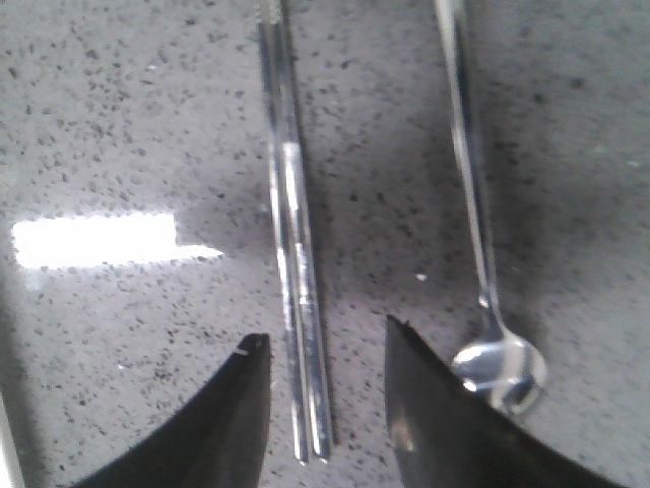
Query: whats closer to the camera pixel (31, 128) or pixel (28, 443)
Reply in plain English.
Result: That would be pixel (31, 128).
Query: What's the z-distance of pixel (133, 225) from the camera, in cm? Reply in plain English.
Result: 16.5 centimeters or so.
Query: Camera-to-pixel (403, 220) range, in cm? Reply in plain English.
Result: About 16.7 centimeters from the camera.
Query: Please give distance of pixel (272, 422) from pixel (28, 443). Answer in cm. Reply in plain English.
Result: Roughly 8.8 centimeters.
Query: How much distance separates the camera from pixel (520, 252), in cm? Reply in plain English.
Result: Somewhere near 17.2 centimeters.
